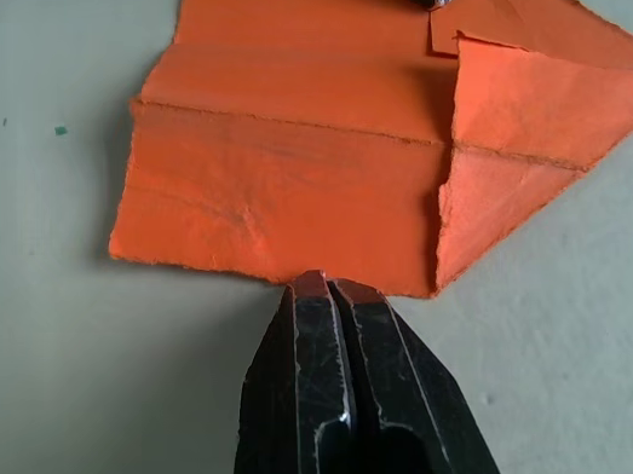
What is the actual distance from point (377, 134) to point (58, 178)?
0.083 m

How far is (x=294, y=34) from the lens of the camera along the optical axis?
13.6cm

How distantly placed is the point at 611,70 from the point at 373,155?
0.241 feet

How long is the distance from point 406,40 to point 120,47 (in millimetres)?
86

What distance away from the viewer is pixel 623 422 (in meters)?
0.096

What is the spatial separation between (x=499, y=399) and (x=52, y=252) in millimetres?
106

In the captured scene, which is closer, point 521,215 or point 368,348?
point 368,348

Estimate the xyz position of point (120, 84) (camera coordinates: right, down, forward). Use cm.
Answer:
(-5.8, -4.5, 13.7)

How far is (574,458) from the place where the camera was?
0.093 metres

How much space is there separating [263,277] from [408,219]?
36 mm

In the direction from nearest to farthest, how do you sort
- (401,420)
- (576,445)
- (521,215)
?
(401,420)
(576,445)
(521,215)

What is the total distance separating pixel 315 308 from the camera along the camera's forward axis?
0.076m

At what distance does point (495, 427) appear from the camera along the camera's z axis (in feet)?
0.313

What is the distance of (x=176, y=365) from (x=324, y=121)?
0.221 ft

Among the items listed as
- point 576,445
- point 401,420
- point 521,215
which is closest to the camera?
point 401,420

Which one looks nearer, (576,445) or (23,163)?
(576,445)

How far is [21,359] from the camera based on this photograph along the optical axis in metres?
0.100

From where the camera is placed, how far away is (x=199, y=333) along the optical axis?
0.349ft

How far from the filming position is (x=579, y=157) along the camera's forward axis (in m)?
0.117

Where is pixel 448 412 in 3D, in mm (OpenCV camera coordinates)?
(17, 23, 62)

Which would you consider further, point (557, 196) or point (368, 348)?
point (557, 196)

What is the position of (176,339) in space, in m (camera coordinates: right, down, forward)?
(-0.031, 0.023, 0.105)

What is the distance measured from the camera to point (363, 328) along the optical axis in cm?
7.3
